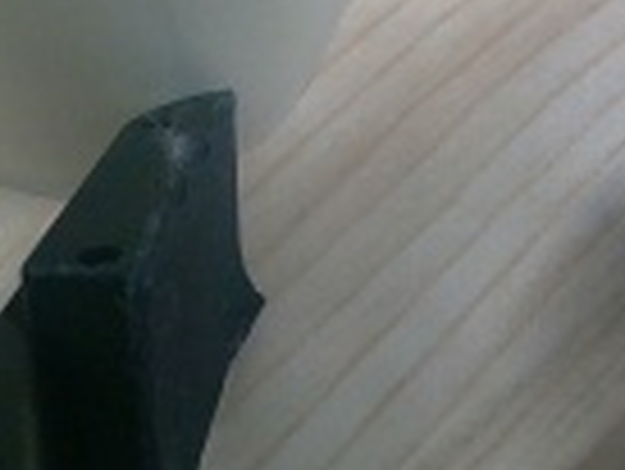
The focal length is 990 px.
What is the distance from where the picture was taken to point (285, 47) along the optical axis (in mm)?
108

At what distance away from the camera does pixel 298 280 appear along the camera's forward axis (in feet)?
0.362

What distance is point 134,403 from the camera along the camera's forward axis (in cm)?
7.1

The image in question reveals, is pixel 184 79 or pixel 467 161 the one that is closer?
pixel 184 79

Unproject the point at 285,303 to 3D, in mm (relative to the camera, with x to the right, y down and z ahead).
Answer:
(-3, 7, 109)

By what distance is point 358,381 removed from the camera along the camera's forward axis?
10.5cm

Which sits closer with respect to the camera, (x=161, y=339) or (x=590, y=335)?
(x=161, y=339)

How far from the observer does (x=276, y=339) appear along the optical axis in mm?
108

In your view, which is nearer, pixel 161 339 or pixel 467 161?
pixel 161 339

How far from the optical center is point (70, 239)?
2.82 inches

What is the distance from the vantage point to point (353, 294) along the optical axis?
0.109 meters

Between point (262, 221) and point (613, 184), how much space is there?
4.1 cm

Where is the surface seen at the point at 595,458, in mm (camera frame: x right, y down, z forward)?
(29, 22, 101)

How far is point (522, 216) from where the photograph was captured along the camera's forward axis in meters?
0.111

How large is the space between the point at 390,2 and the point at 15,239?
0.053m

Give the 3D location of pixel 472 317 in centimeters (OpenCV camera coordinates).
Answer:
(1.7, 0.9, 10.7)

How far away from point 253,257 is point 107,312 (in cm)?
4.4

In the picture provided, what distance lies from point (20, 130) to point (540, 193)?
0.057 meters

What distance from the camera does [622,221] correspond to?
4.34 inches
